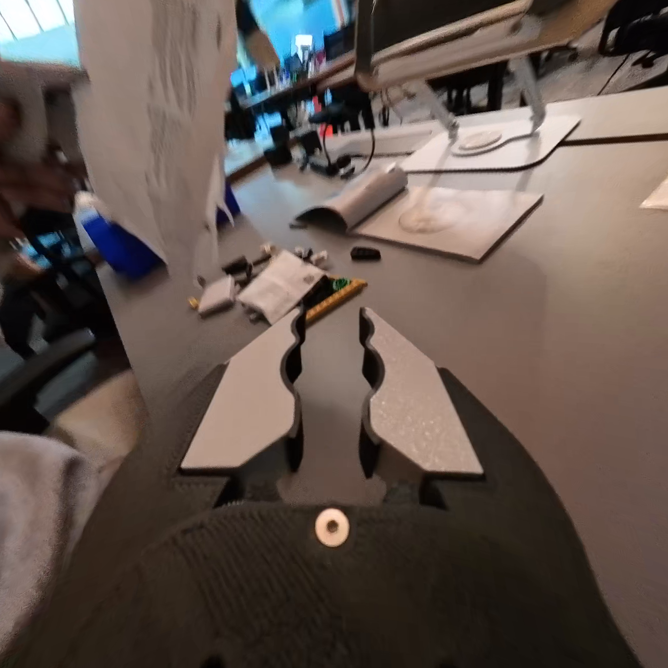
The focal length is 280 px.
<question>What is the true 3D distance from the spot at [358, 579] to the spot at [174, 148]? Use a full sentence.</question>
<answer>A string stretched from the spot at [358, 579] to the spot at [174, 148] would measure 23.6 cm.</answer>
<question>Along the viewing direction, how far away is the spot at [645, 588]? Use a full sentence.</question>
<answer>The range from the camera to the spot at [645, 588] is 11.4 cm.</answer>
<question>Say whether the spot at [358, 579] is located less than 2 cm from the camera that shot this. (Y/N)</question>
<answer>N</answer>
